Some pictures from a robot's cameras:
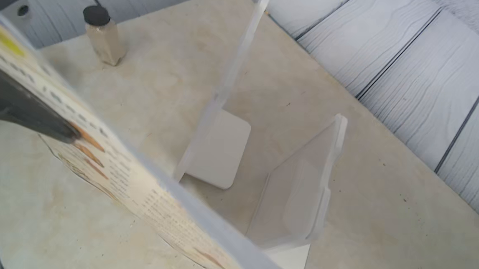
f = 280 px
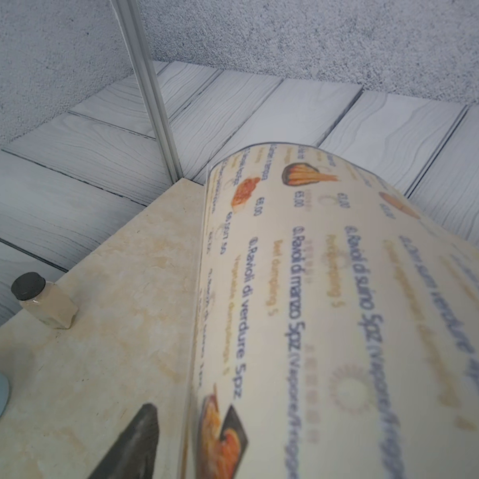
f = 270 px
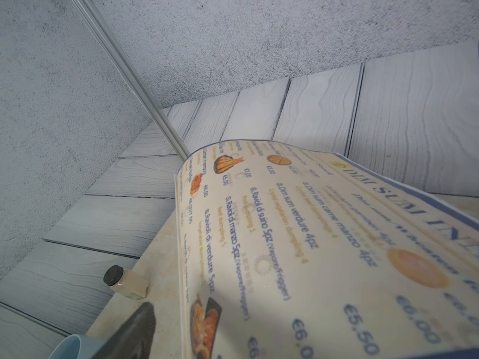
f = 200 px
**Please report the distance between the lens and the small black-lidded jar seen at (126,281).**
~0.454 m.

